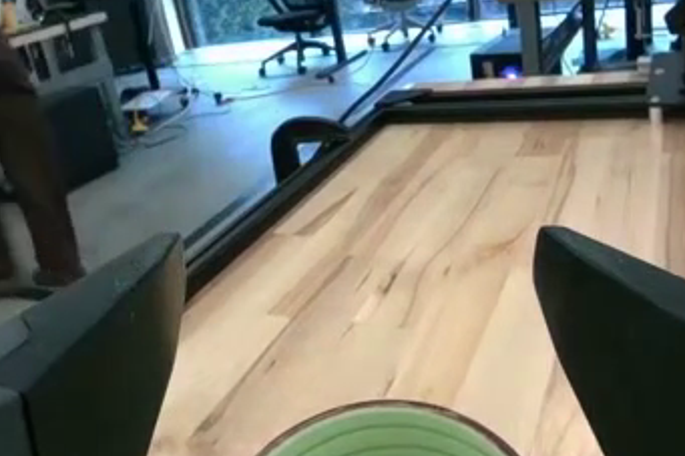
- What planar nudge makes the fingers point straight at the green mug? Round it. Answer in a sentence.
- I'd say 0.02 meters right and 0.10 meters down.
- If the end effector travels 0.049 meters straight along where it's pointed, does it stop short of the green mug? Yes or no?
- yes
